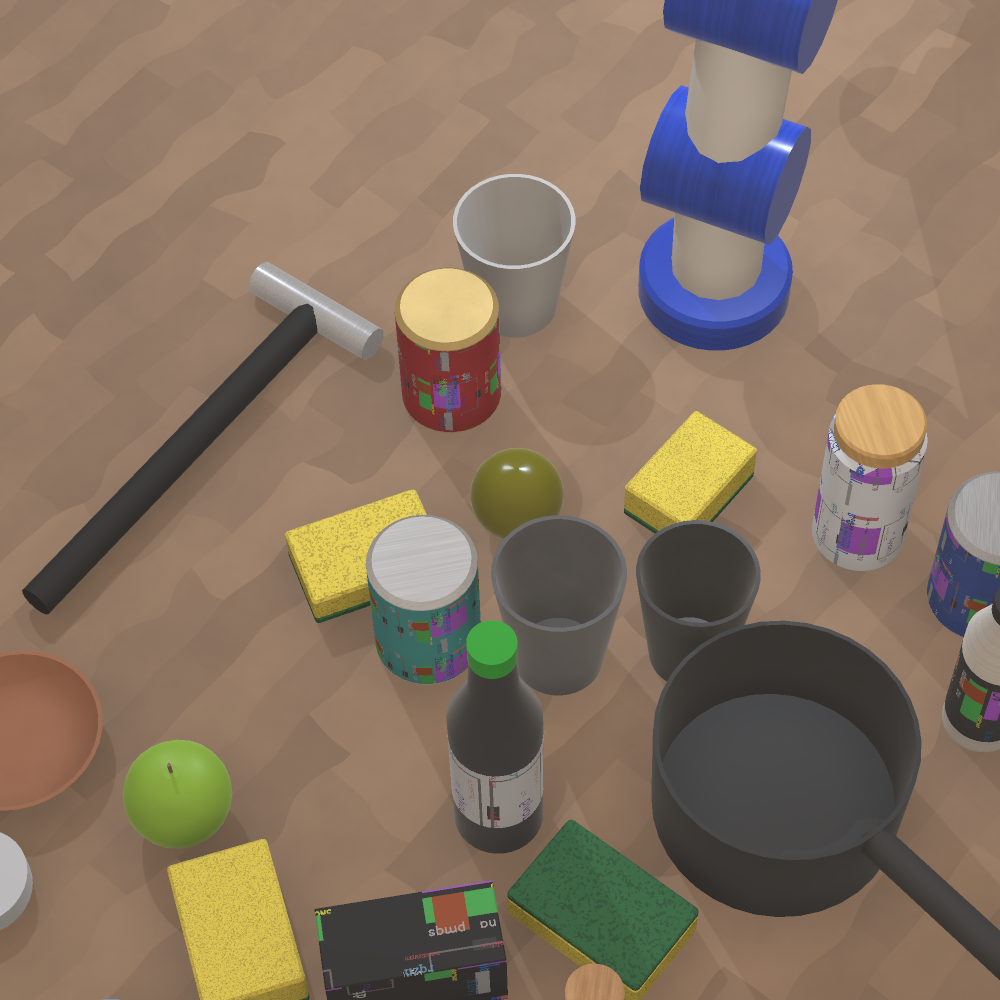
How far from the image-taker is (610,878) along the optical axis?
151.3 centimetres

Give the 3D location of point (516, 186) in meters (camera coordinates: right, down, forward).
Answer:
(0.012, -0.233, 1.750)

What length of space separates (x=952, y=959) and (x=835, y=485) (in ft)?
1.06

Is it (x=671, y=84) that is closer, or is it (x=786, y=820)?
(x=786, y=820)

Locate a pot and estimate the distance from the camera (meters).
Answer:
[795,777], 1.580 meters

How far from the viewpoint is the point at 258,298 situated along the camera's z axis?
71.37 inches

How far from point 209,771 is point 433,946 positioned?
7.62 inches

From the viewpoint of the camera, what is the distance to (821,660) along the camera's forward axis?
5.136 feet

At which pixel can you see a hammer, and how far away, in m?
[207, 423], 1.721 m

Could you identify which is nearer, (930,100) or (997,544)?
(997,544)

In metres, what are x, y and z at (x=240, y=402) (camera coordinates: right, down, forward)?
(-0.191, -0.072, 1.737)

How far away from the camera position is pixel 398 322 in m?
1.66

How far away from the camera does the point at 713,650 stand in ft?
5.06

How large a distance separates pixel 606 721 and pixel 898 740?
200 mm

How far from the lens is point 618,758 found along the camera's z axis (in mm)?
1594

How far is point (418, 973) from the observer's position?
1.44 meters

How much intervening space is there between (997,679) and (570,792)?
292 millimetres

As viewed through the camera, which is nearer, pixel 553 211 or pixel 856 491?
pixel 856 491

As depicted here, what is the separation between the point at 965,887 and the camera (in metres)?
1.54
